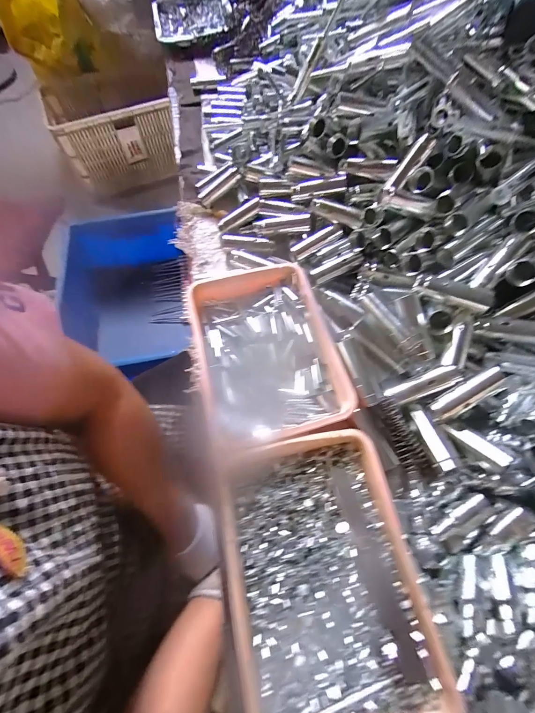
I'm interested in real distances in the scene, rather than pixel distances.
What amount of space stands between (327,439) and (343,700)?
6.94 inches

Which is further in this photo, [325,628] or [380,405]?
[380,405]

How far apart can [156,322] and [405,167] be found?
61.0 cm

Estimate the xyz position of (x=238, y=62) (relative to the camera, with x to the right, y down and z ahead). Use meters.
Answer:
(-0.061, -0.625, 0.640)

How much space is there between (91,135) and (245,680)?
5.266ft

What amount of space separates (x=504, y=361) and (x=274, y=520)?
27.3 cm

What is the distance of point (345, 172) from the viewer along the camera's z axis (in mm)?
387

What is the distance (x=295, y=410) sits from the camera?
313mm

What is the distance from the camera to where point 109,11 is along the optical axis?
1.14 metres

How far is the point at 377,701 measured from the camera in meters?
0.21

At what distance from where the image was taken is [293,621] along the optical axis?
23.2 centimetres

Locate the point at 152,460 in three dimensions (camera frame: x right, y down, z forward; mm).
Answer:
(-145, 131, 379)

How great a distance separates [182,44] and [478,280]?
34.12 inches

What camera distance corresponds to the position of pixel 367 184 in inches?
14.88

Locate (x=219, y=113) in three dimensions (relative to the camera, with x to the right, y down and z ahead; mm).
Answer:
(-90, -449, 556)

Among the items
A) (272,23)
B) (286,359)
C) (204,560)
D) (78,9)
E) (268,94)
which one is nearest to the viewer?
(286,359)

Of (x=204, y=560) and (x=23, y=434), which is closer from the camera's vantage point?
(x=23, y=434)

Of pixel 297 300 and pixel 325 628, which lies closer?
pixel 325 628

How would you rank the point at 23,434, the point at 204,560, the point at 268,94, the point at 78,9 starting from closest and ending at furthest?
the point at 23,434 → the point at 204,560 → the point at 268,94 → the point at 78,9

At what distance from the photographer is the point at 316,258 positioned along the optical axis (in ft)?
1.27

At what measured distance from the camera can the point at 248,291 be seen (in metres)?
0.38

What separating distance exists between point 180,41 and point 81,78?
973 millimetres

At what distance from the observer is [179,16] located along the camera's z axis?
77.8cm
